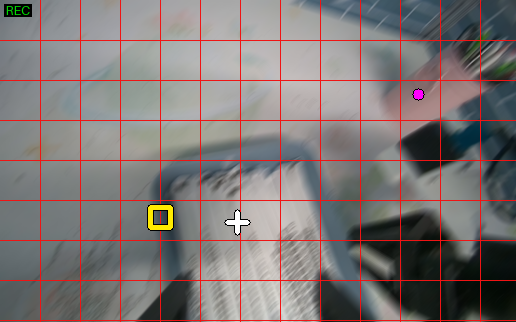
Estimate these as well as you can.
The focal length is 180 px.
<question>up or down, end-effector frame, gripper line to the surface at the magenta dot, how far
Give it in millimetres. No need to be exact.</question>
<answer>Up 59 mm</answer>
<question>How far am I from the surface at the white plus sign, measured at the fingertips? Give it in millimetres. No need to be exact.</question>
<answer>106 mm</answer>
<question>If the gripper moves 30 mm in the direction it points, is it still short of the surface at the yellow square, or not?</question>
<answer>Yes</answer>
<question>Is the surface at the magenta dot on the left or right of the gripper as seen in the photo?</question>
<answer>Right</answer>
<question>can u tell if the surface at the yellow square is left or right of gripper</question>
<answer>Left</answer>
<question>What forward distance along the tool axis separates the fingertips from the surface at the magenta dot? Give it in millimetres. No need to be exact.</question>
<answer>274 mm</answer>
